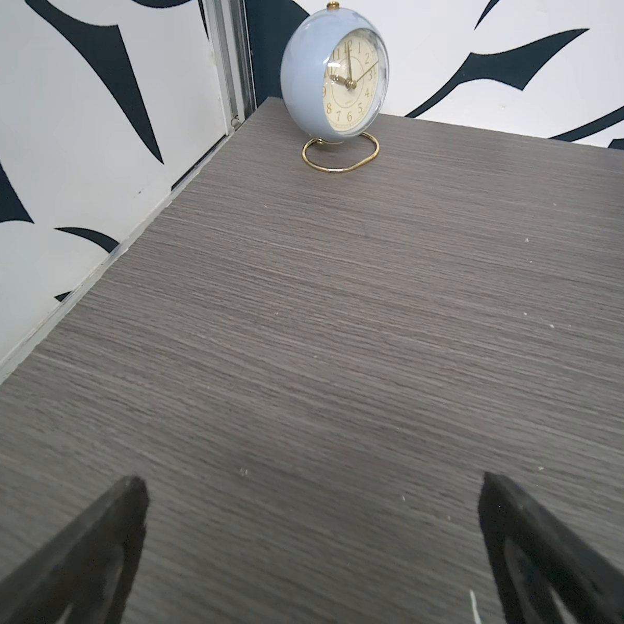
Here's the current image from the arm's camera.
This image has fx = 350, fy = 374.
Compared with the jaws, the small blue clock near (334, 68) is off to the right.
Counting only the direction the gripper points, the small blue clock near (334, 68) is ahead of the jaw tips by 24.5 cm.
